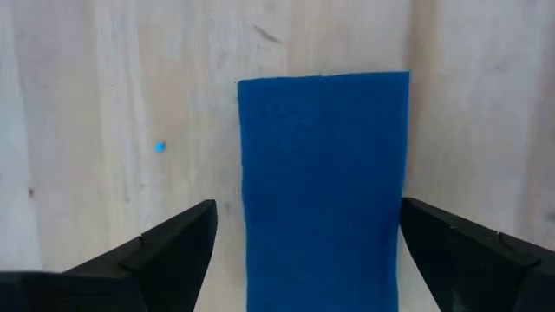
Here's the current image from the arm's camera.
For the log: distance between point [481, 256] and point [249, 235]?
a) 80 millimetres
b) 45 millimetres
a
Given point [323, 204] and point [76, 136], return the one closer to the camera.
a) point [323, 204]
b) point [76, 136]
a
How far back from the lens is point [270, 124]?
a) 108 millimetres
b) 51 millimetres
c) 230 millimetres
a
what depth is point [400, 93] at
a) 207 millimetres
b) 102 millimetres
b
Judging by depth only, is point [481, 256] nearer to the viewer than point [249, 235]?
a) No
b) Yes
b
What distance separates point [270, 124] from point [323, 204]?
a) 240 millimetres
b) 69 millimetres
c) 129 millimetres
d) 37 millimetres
d
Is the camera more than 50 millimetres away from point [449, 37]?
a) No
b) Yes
b
